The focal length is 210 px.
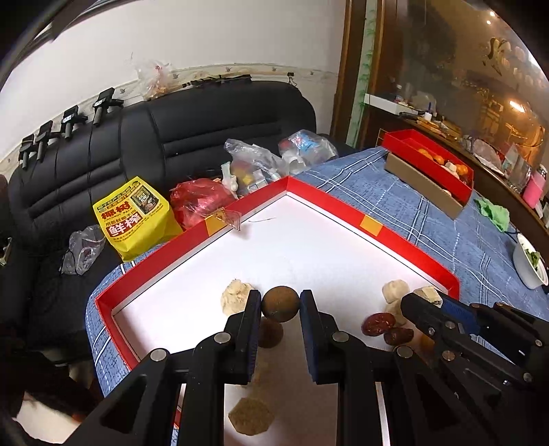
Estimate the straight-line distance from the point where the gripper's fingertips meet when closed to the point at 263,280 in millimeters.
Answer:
57

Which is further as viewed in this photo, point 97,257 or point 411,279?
point 97,257

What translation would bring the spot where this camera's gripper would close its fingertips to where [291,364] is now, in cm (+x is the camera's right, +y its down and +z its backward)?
(1.1, 5.4, -0.7)

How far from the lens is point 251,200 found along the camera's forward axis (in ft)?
0.766

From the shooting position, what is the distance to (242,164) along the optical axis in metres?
0.790

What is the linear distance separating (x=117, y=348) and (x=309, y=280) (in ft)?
0.556

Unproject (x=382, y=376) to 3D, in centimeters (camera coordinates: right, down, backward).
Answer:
(4.2, 5.2, -6.3)

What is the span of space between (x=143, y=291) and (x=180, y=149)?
869 mm

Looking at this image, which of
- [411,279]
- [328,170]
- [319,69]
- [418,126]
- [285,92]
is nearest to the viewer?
[411,279]

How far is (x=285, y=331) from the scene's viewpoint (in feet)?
0.512

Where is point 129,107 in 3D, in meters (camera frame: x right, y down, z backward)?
(-0.696, -0.646, -0.661)

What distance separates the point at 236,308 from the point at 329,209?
172 millimetres

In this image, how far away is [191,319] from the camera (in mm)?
151

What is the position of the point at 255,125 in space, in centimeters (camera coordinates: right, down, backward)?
(-10.7, -60.4, -95.9)

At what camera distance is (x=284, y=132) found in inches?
41.04

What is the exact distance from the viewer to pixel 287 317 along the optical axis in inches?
4.50

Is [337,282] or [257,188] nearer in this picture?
[337,282]

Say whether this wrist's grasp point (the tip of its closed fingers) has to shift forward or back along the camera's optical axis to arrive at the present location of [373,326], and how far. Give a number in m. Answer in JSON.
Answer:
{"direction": "forward", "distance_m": 0.020}

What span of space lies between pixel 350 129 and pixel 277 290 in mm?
1467

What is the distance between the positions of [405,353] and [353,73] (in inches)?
58.57

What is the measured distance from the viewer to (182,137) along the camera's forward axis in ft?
2.633

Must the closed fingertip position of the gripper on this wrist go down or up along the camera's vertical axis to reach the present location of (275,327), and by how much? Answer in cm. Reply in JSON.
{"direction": "down", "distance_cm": 2.5}

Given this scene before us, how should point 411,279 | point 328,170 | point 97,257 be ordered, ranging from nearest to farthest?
1. point 411,279
2. point 328,170
3. point 97,257

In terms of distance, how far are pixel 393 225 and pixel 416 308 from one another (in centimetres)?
19.6

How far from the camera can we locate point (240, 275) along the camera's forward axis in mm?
187

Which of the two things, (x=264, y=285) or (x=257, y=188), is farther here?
(x=257, y=188)

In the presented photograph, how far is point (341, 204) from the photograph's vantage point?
0.246m
